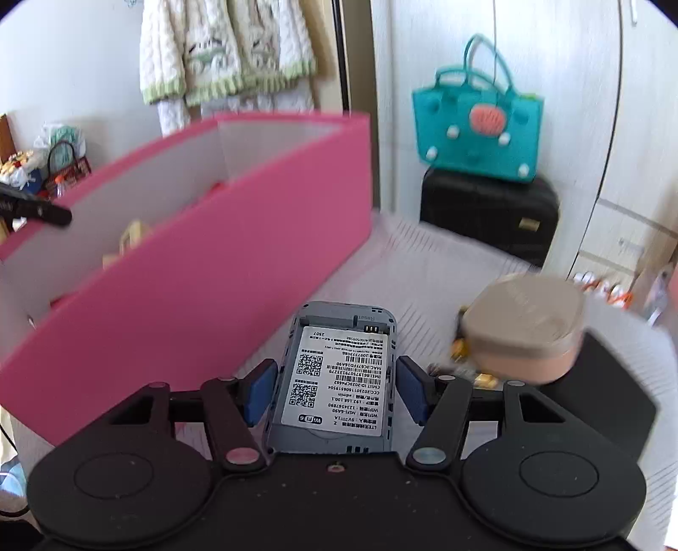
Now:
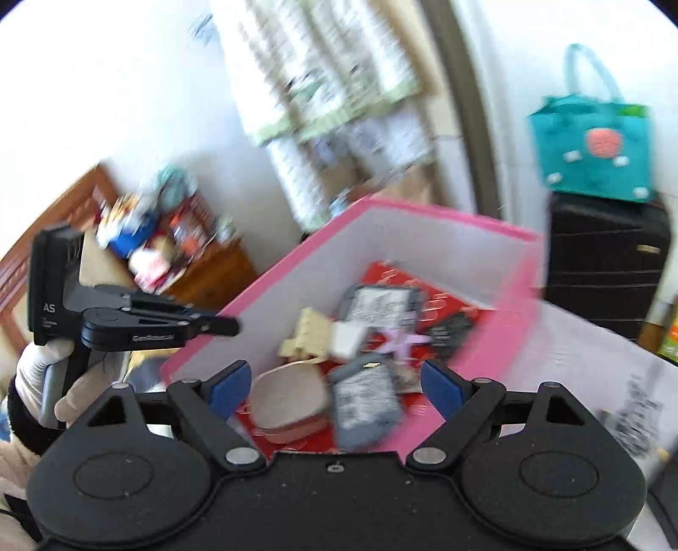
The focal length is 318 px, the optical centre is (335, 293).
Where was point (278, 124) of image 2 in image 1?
[171, 84]
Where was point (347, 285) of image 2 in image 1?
[187, 202]
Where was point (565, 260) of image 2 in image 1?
hidden
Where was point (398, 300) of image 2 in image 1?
hidden
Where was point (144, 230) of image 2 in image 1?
[31, 186]
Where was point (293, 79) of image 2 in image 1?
[196, 44]
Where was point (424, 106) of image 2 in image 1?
[316, 89]
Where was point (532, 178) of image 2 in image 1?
[413, 160]
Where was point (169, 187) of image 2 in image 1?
[60, 147]
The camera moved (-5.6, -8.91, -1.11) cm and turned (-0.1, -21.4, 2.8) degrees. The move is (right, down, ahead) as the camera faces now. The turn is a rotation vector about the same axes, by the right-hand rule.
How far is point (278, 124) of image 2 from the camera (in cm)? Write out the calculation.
Match in image 1: (171, 84)
Lens distortion: too large to triangulate
Depth by eye ≈ 76.3 cm
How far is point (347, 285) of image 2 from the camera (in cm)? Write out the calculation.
Match in image 1: (187, 202)
Lens distortion: too large to triangulate
Depth by eye ≈ 38.0 cm
